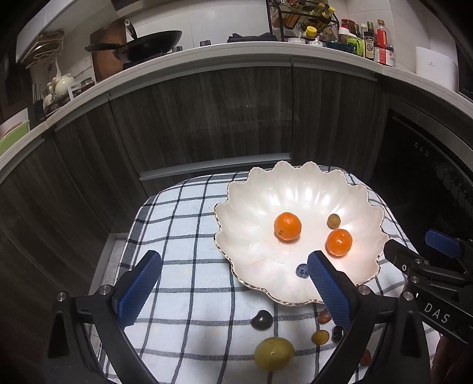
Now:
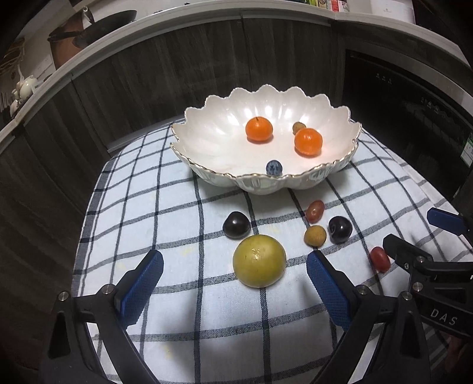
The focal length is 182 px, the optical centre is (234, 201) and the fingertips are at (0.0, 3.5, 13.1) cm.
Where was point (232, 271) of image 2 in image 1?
[251, 354]
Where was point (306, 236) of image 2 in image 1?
[314, 337]
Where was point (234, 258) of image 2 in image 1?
[256, 351]
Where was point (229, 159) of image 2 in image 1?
[265, 248]
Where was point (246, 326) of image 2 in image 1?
out of view
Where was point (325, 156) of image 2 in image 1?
[350, 259]
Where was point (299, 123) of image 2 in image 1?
[334, 215]
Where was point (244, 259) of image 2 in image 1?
[263, 354]
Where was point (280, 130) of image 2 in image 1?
[315, 218]
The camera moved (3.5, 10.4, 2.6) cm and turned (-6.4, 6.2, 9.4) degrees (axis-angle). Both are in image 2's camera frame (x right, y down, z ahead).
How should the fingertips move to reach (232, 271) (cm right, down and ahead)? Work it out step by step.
In image 1: (251, 354)
Lens distortion: too large to triangulate
Depth ≈ 17.2 cm
Right of the camera ≈ -0.2 cm
Down from the camera ≈ 7.1 cm
Offset = (right, down, depth) - fingertips = (-0.2, 7.1, 17.2) - (0.0, 3.5, 13.1) = (-0.2, 3.6, 4.1) cm
Would the fingertips close on that exact spot? no
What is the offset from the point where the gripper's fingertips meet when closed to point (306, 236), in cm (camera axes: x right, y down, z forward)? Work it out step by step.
In image 1: (314, 337)
Lens distortion: too large to triangulate
Depth ≈ 17.3 cm
Right of the camera ≈ 7.3 cm
Down from the camera ≈ 3.6 cm
Offset = (right, down, depth) - fingertips = (7.3, 3.6, 17.3) - (0.0, 3.5, 13.1) = (7.3, 0.1, 4.2) cm
Would the fingertips close on that exact spot? no
